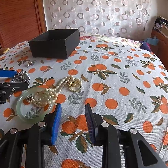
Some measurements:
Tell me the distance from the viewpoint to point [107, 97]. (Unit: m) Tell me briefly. Along the camera's viewing axis, point [107, 97] is 0.161 m out.
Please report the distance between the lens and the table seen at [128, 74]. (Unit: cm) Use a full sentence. From the viewpoint of this photo, the table seen at [128, 74] is 20.6 cm away.
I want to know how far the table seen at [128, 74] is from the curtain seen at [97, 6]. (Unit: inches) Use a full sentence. The estimated distance from the curtain seen at [97, 6] to the table seen at [128, 74] is 79.7 in.
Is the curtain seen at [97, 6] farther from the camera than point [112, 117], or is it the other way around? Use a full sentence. When the curtain seen at [97, 6] and point [112, 117] are compared by camera distance, the farther is the curtain seen at [97, 6].
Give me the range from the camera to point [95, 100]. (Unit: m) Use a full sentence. From the viewpoint of this photo, point [95, 100] is 0.157 m away.
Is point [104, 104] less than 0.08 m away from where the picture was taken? Nope
